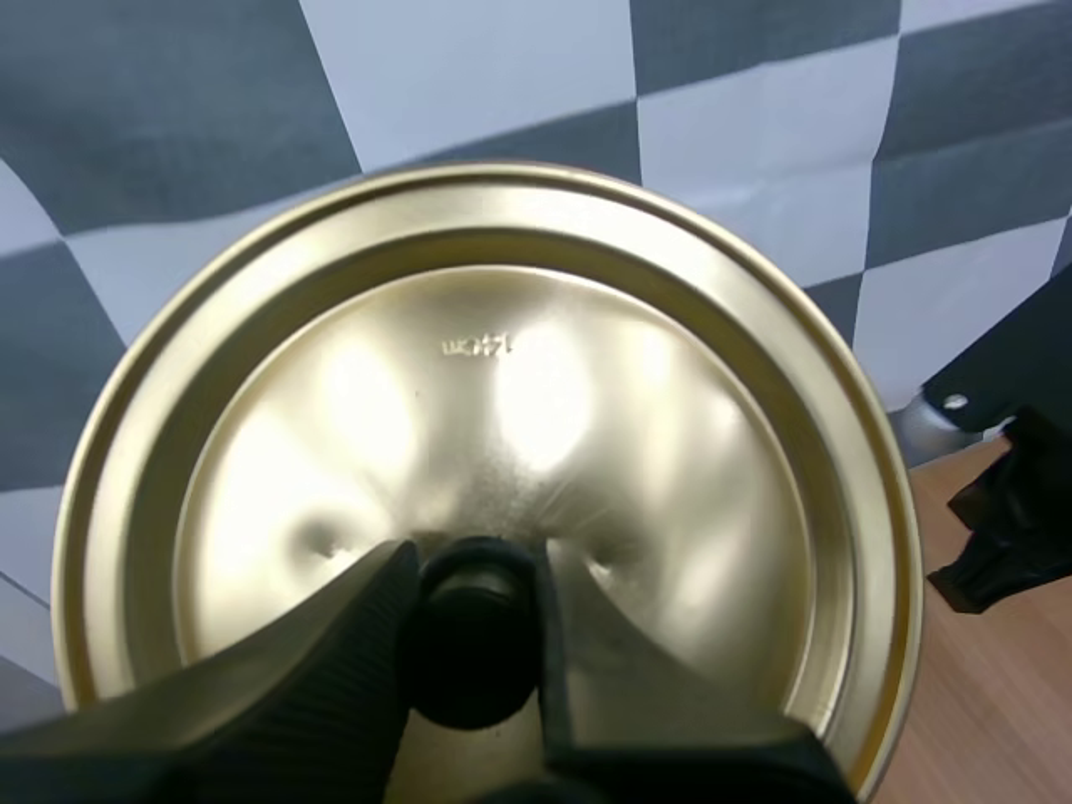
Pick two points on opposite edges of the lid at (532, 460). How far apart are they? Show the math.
Real size ≈ 18.2 cm
Edge pixels: (96, 410), (910, 504)
Size in the image = √((910 − 96)² + (504 − 410)²) = 819 px
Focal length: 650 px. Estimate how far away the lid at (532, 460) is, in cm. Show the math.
Depth = focal length × real size / size in the image = 650 × 18.2 / 819 = 14.4 cm
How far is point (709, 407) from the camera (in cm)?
15.4
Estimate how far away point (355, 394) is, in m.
0.15
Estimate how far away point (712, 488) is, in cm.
15.2
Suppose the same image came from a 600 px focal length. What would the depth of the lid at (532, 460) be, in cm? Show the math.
Depth = focal length × real size / size in the image = 600 × 18.2 / 819 = 13.3 cm
